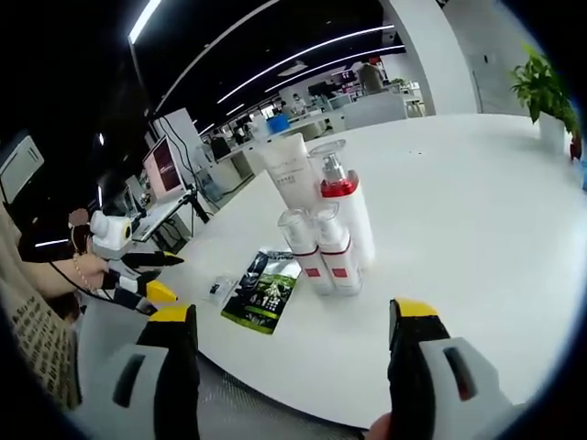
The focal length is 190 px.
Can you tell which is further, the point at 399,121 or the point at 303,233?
the point at 399,121

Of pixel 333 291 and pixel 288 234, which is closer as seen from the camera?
pixel 288 234

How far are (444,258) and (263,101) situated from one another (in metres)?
5.664

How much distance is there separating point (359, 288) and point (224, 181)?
12.003 feet

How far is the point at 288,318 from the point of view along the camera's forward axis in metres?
0.225

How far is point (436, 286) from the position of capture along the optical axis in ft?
0.546

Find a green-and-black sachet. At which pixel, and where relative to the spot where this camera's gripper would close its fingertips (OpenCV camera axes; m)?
(264, 291), offset (-0.053, 0.055, 0.147)

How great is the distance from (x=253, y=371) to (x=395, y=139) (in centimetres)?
76.9

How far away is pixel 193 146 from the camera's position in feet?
11.432

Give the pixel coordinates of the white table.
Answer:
(459, 211)

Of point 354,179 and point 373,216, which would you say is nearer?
point 354,179

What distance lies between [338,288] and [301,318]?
61mm

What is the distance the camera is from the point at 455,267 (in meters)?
0.168

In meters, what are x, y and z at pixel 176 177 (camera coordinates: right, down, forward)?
(-0.421, -0.152, 0.602)

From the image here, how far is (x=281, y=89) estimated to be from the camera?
453.3 centimetres

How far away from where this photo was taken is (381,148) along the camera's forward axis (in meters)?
0.584

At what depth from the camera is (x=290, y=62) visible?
11.786 feet

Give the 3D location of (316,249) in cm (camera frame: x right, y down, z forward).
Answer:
(2.5, 3.1, 19.3)

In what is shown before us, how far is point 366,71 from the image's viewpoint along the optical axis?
273.4 cm
